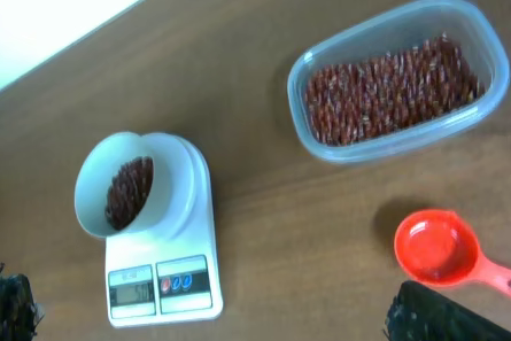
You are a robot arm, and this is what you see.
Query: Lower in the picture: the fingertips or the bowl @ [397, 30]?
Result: the fingertips
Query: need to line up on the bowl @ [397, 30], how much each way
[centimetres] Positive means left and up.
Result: (-15.8, 4.0)
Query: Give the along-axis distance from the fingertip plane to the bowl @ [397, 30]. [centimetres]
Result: 27.6
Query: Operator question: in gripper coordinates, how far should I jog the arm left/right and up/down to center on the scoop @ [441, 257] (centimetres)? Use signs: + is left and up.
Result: (-18.5, -13.0)
